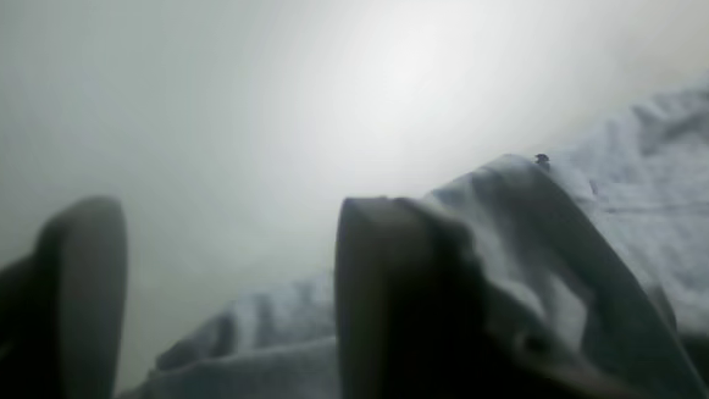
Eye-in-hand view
**Question:** Which sits in front relative to the camera, the spot at pixel (702, 337) or the spot at pixel (103, 70)?
**Answer:** the spot at pixel (103, 70)

**Question:** depth of the spot at pixel (603, 17)
**Answer:** around 51.8 cm

**Question:** The spot at pixel (150, 242) is how far from the camera?
**Answer:** around 26.7 cm

